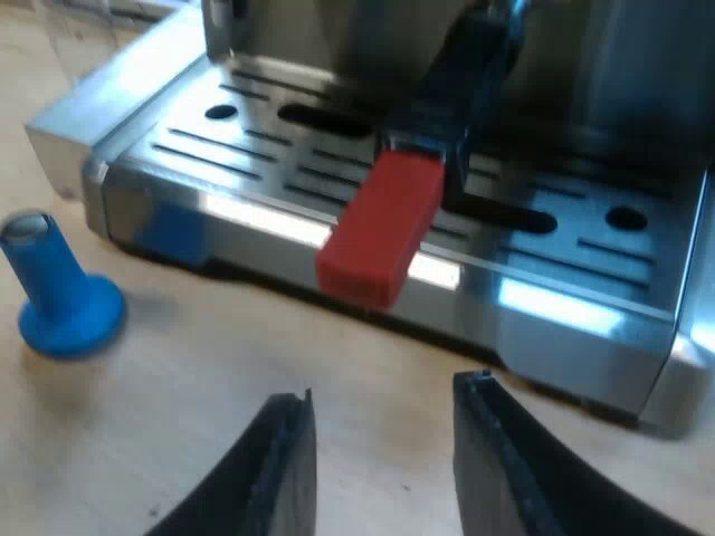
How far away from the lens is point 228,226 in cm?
33.1

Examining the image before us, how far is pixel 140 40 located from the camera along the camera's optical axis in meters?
0.451

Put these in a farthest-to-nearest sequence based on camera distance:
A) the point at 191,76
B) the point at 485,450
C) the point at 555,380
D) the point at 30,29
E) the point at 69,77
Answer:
the point at 30,29
the point at 69,77
the point at 191,76
the point at 555,380
the point at 485,450

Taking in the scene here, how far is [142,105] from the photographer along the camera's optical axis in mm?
399

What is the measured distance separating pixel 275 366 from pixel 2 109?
31.4 cm

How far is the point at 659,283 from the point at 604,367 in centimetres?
4.3

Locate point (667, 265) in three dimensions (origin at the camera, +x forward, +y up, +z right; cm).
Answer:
(29.4, 0.6, 12.8)

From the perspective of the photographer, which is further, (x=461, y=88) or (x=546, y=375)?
(x=546, y=375)

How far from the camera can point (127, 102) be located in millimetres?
402

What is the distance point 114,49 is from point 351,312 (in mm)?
280

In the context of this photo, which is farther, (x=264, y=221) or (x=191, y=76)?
(x=191, y=76)

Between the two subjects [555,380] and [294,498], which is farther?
[555,380]

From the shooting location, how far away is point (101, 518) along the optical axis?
0.284 m

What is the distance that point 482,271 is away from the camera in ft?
0.970

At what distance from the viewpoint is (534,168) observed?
1.122ft

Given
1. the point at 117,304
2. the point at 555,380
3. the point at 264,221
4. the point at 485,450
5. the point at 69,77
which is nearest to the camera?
the point at 485,450

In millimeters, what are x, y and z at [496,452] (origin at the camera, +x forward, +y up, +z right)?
(84, -21, 16)

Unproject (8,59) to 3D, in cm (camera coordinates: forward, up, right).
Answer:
(53.9, 17.3, -28.2)

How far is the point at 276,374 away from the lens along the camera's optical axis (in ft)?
1.081

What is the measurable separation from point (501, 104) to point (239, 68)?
15.8cm

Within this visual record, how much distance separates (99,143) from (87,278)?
8.2 centimetres

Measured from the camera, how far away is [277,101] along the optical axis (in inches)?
15.27

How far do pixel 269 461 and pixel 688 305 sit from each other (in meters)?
0.239
